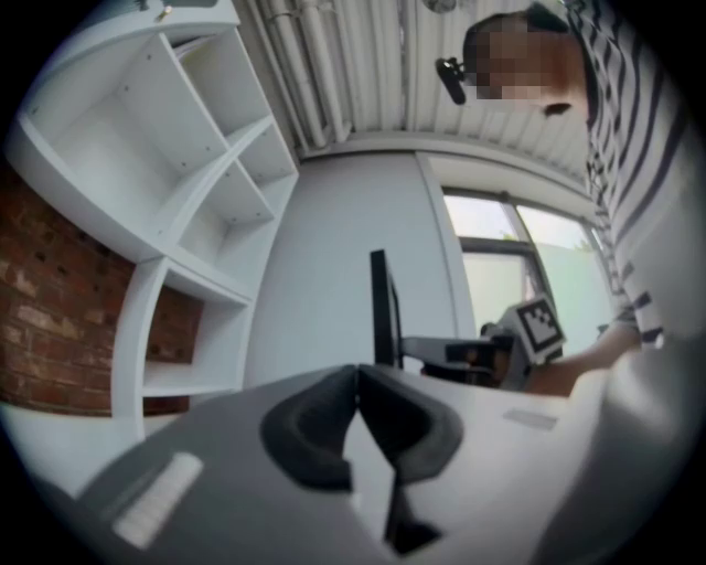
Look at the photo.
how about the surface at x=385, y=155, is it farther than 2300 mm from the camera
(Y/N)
N
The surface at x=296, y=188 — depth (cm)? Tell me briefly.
The surface at x=296, y=188 appears at a camera distance of 114.4 cm.
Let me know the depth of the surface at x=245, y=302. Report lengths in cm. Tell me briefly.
Measured from the camera, the surface at x=245, y=302 is 43.4 cm away.
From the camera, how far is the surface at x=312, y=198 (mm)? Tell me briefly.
From the lens, the surface at x=312, y=198 is about 1059 mm away.
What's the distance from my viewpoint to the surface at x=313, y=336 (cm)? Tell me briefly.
In camera coordinates, the surface at x=313, y=336 has a depth of 69.6 cm.
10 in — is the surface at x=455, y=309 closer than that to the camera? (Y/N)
N
